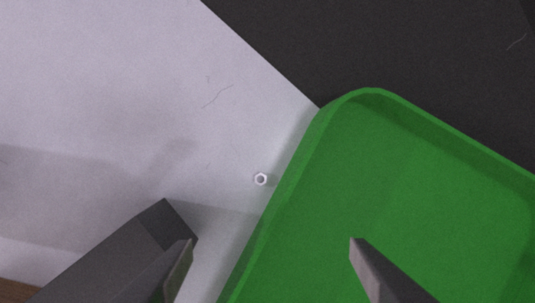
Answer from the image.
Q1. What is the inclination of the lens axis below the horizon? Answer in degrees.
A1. about 85 degrees

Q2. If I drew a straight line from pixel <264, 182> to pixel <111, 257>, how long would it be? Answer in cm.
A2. about 11.4 centimetres

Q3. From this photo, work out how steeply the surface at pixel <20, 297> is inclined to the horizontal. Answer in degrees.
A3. about 90 degrees

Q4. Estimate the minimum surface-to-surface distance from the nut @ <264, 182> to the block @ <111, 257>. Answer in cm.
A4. about 6.5 centimetres

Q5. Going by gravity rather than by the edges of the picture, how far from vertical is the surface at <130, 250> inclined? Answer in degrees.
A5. about 90 degrees

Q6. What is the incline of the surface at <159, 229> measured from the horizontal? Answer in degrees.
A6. about 90 degrees

